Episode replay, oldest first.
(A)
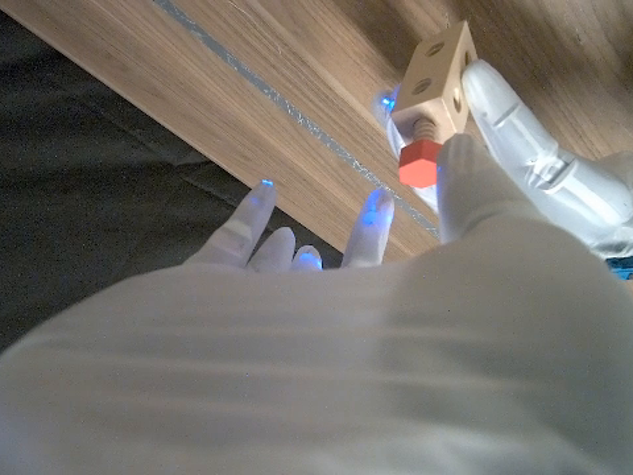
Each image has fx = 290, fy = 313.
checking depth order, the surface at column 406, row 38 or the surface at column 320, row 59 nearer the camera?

surface at column 406, row 38

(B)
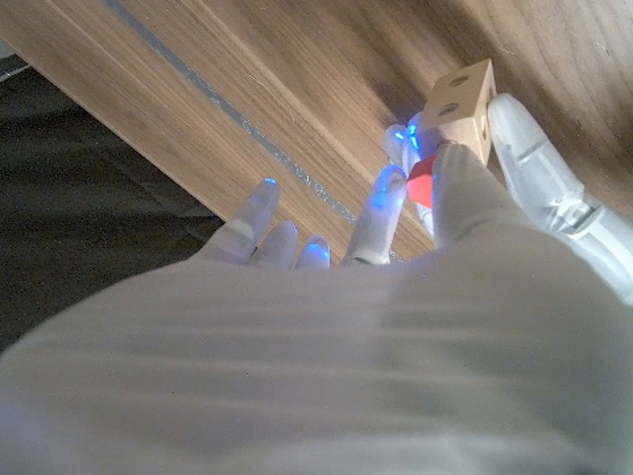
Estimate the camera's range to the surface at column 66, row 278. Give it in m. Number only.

0.460

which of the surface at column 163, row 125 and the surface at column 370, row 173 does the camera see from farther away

surface at column 163, row 125

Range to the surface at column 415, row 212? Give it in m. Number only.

0.388

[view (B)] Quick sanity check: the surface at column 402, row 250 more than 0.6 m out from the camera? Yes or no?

no

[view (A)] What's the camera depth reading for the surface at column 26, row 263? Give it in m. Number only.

0.443

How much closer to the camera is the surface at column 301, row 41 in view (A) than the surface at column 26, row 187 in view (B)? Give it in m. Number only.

0.141

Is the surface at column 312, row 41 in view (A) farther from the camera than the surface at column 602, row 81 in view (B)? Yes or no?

yes

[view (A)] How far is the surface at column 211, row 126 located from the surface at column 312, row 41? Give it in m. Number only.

0.256

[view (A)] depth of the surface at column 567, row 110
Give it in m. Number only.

0.278

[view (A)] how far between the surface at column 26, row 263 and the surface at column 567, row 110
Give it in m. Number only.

0.709

